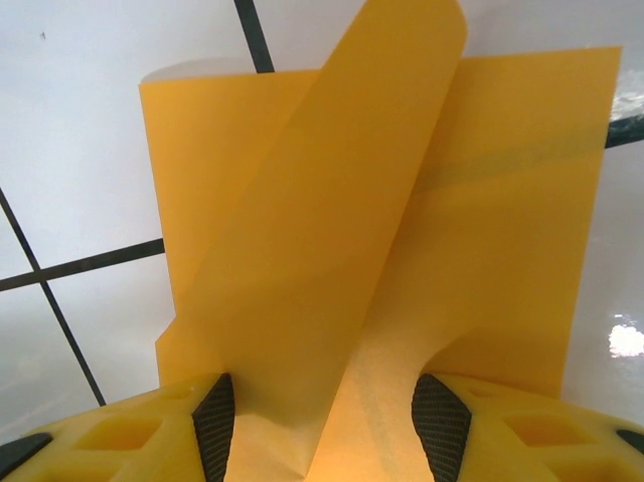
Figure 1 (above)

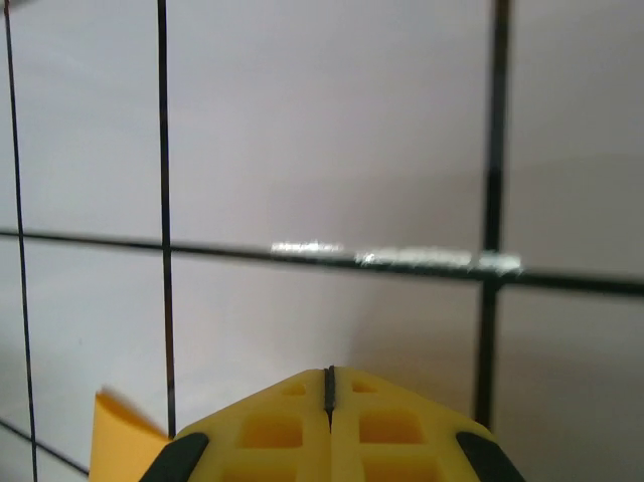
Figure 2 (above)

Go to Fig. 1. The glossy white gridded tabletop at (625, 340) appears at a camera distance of 0.073 m.
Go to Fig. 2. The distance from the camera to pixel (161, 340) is 0.136 m.
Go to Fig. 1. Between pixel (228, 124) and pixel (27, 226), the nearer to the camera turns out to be pixel (228, 124).
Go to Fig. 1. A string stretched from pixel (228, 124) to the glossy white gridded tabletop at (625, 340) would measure 0.089 m.
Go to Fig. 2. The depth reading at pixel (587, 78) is 0.072 m.
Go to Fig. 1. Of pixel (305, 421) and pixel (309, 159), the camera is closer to pixel (309, 159).
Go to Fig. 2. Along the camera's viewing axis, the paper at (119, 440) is 0.149 m out.
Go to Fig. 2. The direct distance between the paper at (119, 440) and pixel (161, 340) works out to 0.048 m.
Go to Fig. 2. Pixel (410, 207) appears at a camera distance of 0.090 m.
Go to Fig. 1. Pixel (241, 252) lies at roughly 0.091 m from the camera.
